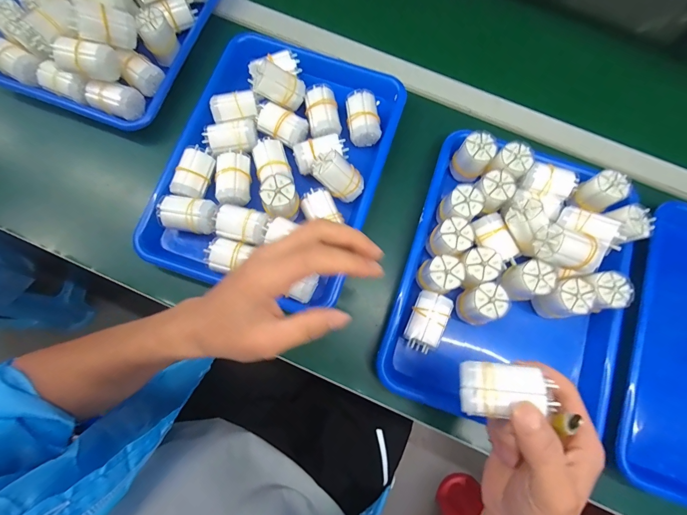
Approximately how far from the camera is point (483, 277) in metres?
0.353

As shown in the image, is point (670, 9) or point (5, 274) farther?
point (670, 9)

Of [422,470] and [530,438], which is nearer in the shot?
[530,438]

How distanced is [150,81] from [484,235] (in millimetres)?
460

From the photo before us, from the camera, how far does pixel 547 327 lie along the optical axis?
412 mm

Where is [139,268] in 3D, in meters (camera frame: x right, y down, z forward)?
(-0.773, 0.043, 1.269)

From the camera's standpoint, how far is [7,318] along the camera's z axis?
952 millimetres

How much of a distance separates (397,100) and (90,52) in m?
0.367

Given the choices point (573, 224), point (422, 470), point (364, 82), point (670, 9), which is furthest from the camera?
point (670, 9)

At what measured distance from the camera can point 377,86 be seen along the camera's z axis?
0.448 metres

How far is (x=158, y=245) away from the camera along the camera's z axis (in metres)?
0.404

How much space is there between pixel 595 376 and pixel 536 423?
21.6 cm

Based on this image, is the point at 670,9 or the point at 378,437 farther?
the point at 670,9

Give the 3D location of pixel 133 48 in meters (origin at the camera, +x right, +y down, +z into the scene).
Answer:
(-0.262, -0.261, 0.416)

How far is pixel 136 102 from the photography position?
1.391ft

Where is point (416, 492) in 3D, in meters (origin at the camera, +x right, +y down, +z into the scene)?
(0.210, 0.678, 0.966)

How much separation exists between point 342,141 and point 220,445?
1.274 feet

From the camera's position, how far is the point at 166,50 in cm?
45.4

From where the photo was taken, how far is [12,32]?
1.390 ft

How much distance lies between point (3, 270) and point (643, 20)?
2.217 m

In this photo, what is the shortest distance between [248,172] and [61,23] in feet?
0.941

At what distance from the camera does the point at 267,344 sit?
0.772 ft

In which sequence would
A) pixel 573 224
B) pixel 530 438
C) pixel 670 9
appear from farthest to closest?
pixel 670 9
pixel 573 224
pixel 530 438
